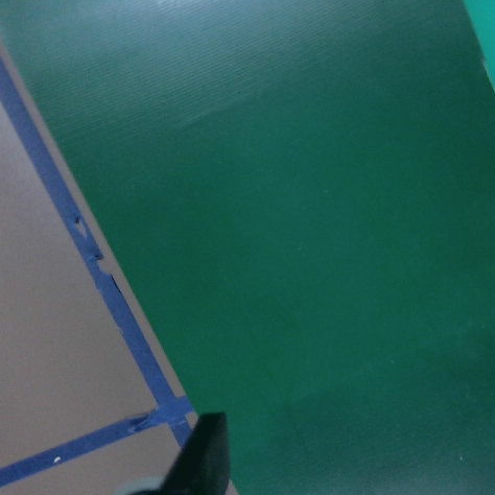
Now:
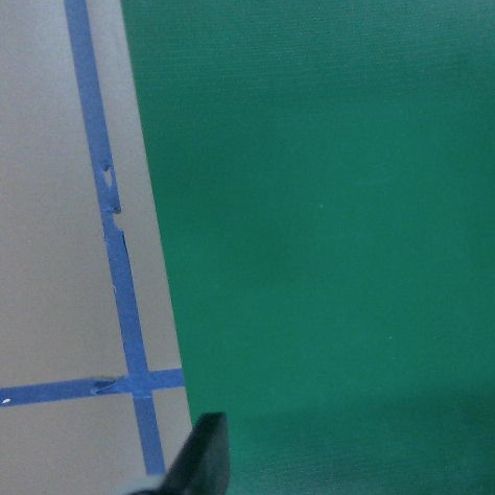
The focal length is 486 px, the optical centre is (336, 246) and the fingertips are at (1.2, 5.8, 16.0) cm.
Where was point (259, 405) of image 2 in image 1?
[268, 402]
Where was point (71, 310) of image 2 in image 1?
[87, 360]
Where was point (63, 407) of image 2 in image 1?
[109, 452]
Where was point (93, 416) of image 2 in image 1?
[138, 452]
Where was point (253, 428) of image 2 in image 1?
[259, 423]
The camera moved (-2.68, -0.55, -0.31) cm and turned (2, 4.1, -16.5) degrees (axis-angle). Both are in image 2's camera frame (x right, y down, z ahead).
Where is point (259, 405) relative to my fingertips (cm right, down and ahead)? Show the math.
Match in image 1: (268, 402)
Lens distortion: small
With the camera's turn undone = (268, 402) rotated by (-2, -4.1, 16.5) degrees = (186, 392)
Parallax in x = 186 - 259 = -73 px
Pixels from centre = 186 - 336 = -150 px
Depth = (focal length * move right - pixels from centre * move ahead) / parallax = (486 * (-2.68) - (-150) * (-0.31)) / (-73) = (-1302.48 - 46.5) / (-73) = -1348.98 / (-73) = 18.5 cm
Right of the camera = (x - centre x) * depth / focal length = (259 - 336) * 18.5 / 486 = -2.9 cm
Down from the camera = (y - centre y) * depth / focal length = (405 - 246) * 18.5 / 486 = 6.1 cm
Offset = (right, down, depth) - fingertips = (-2.9, 6.1, 18.5) - (1.2, 5.8, 16.0) = (-4.1, 0.3, 2.5) cm
Between the fingers? no
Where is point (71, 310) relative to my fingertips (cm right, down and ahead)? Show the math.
Match in image 1: (87, 360)
Lens distortion: small
With the camera's turn undone = (87, 360) rotated by (-2, -4.1, 16.5) degrees = (14, 299)
Parallax in x = 14 - 71 = -57 px
Pixels from centre = 14 - 336 = -322 px
Depth = (focal length * move right - pixels from centre * move ahead) / parallax = (486 * (-2.68) - (-322) * (-0.31)) / (-57) = (-1302.48 - 99.82) / (-57) = -1402.3 / (-57) = 24.6 cm
Right of the camera = (x - centre x) * depth / focal length = (71 - 336) * 24.6 / 486 = -13.4 cm
Down from the camera = (y - centre y) * depth / focal length = (310 - 246) * 24.6 / 486 = 3.2 cm
Offset = (right, down, depth) - fingertips = (-13.4, 3.2, 24.6) - (1.2, 5.8, 16.0) = (-14.6, -2.6, 8.6) cm
Between the fingers? no
